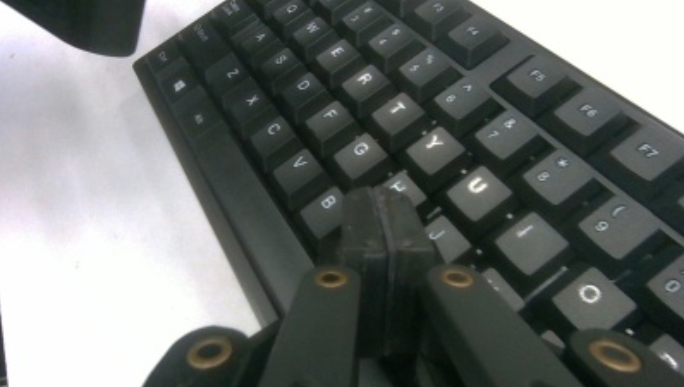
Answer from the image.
The surface at (184, 362) appears at a camera distance of 52 millimeters.
distance from the keyboard located at (511, 159) to the surface at (411, 152) is roughly 29 millimeters
From the lens, the keyboard located at (511, 159) is about 109 millimeters away.
The photo places the surface at (411, 152) at a depth of 117 millimeters.
The surface at (643, 157) appears at a camera distance of 100 millimeters.
